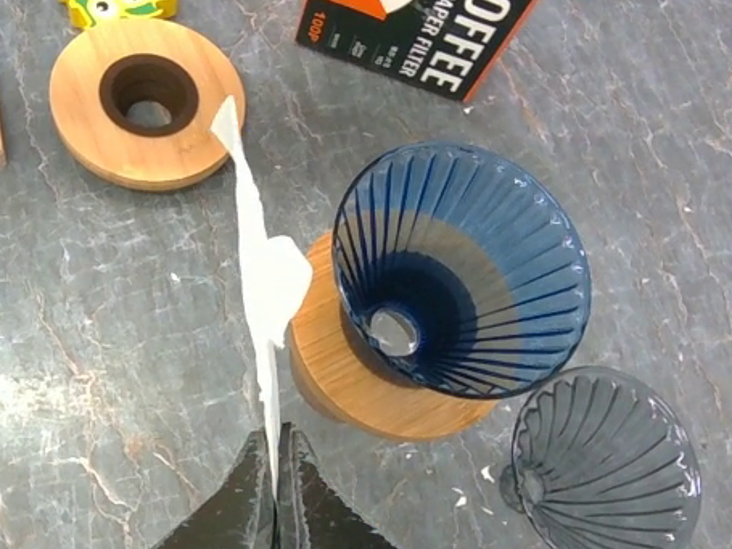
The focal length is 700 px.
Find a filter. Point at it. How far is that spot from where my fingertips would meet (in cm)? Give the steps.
Where the fingertips would meet: pixel (278, 444), depth ≈ 15.0 cm
Filter: pixel (604, 459), depth ≈ 40.0 cm
Forward = object depth − fingertip depth = 40.0 − 15.0 = 25.0 cm
Right of the fingertips ≈ 18.5 cm
Down from the fingertips ≈ 3.7 cm
Total distance = √(forward² + right² + down²) = √(25.0² + 18.5² + 3.7²) = 31.3 cm
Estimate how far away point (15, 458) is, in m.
0.378
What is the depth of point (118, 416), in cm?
39.5
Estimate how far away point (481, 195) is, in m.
0.263
